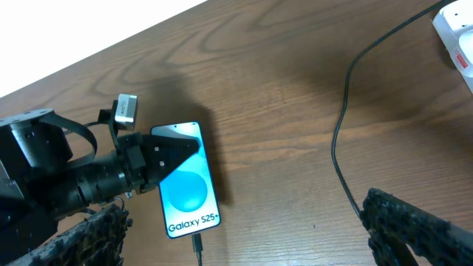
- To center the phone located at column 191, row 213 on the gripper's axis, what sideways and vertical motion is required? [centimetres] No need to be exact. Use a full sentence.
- The sideways and vertical offset from the gripper's axis to the phone located at column 191, row 213 is 6 cm left and 16 cm down.
